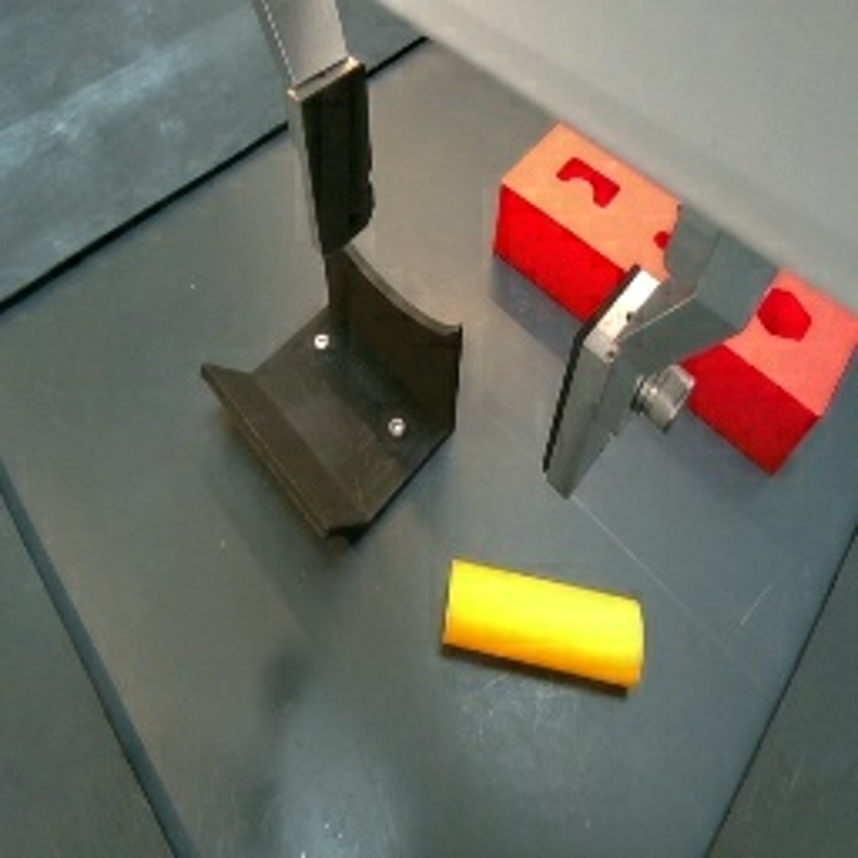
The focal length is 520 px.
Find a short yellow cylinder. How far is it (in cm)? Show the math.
Location: (547, 625)
Edges: (448, 603), (641, 647)
Size in the image = √((641 - 448)² + (647 - 603)²) = 198 px
Physical size ≈ 9.8 cm
Depth = focal length × physical size / size in the image = 520 × 9.8 / 198 = 25.7 cm
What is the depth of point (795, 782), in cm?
23.7
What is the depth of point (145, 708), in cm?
26.9
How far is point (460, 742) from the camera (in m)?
0.264
